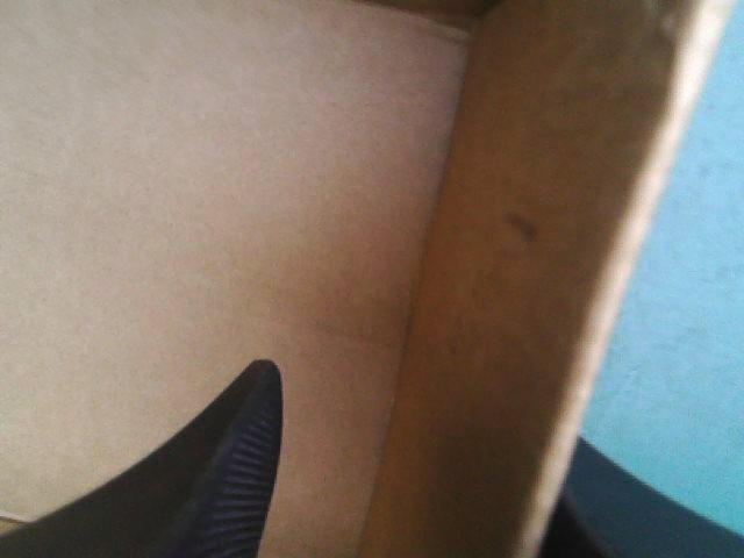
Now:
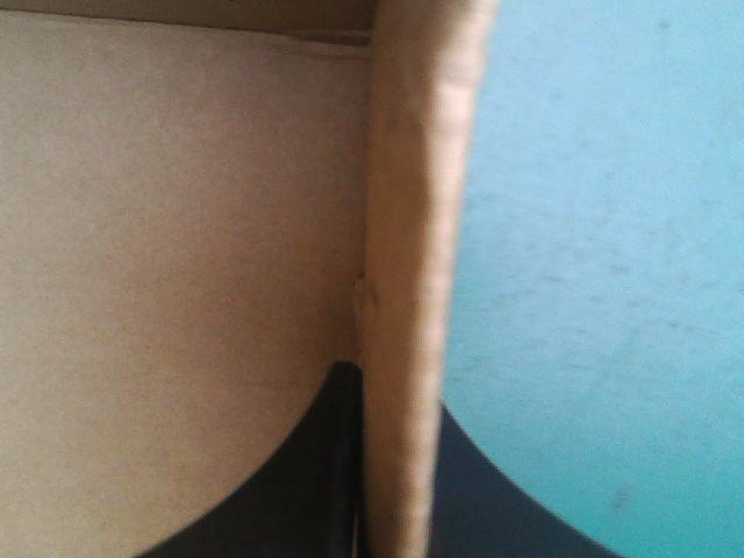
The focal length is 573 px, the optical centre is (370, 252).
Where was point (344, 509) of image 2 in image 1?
on the gripper
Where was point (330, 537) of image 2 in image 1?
on the gripper
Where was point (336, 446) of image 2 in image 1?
on the gripper
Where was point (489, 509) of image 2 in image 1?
on the gripper
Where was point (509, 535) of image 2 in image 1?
on the gripper
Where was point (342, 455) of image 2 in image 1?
on the gripper
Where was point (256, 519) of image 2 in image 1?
on the gripper
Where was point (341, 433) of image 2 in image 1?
on the gripper
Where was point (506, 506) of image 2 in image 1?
on the gripper
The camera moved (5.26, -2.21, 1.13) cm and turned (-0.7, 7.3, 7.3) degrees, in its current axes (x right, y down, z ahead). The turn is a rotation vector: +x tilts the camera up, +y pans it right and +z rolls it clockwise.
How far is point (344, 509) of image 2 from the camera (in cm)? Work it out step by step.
Same point in image 1: it moves with the camera, so can't triangulate
Depth by eye ≈ 7.1 cm
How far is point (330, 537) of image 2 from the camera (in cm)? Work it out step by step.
Same point in image 1: it moves with the camera, so can't triangulate
Depth by eye ≈ 6.2 cm
